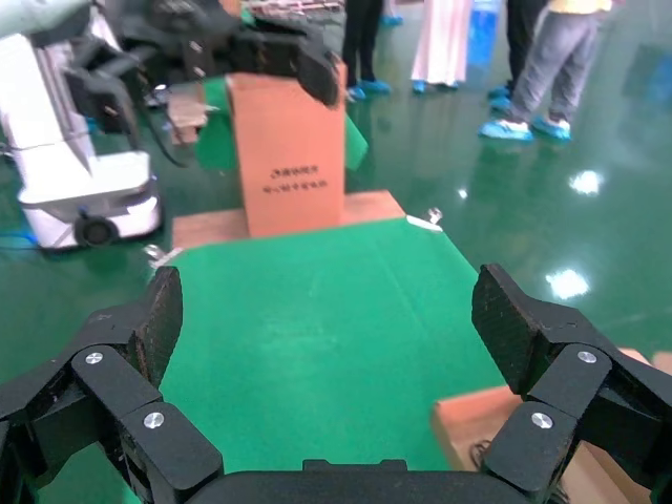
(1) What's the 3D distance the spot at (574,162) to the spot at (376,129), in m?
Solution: 1.235 m.
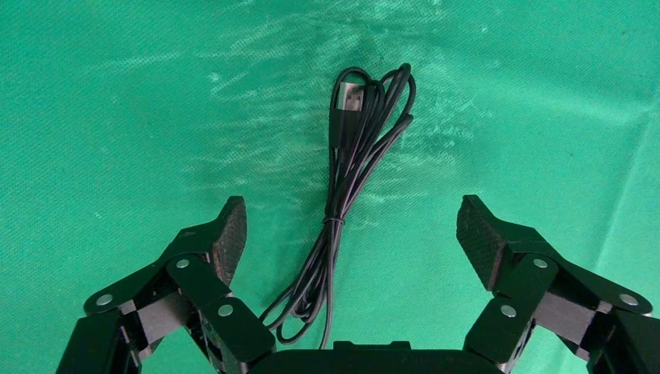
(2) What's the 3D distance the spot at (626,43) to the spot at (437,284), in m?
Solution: 0.162 m.
